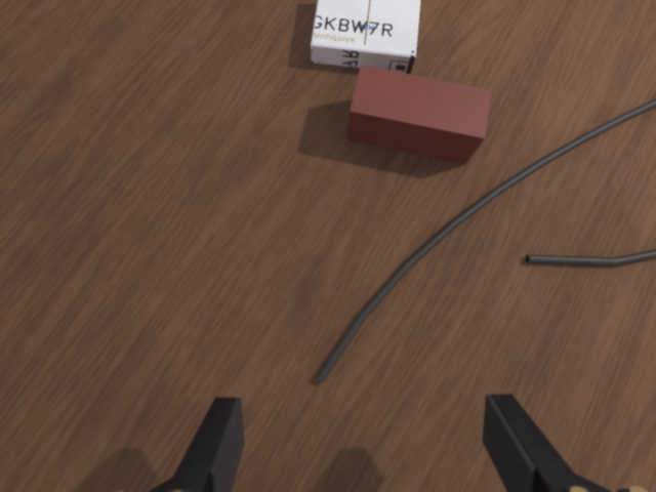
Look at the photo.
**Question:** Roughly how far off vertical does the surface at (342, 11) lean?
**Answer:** Roughly 90 degrees

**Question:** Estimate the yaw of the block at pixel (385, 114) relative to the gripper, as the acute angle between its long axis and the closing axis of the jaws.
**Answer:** Roughly 13 degrees

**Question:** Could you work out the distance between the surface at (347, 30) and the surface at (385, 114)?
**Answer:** Roughly 6.5 centimeters

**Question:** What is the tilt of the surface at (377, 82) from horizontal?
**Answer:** Roughly 0 degrees

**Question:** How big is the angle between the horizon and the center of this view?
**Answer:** Roughly 76 degrees

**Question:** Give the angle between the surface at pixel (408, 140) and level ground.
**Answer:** Roughly 90 degrees

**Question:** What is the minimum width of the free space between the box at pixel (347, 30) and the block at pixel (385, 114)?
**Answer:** Roughly 2.0 centimeters

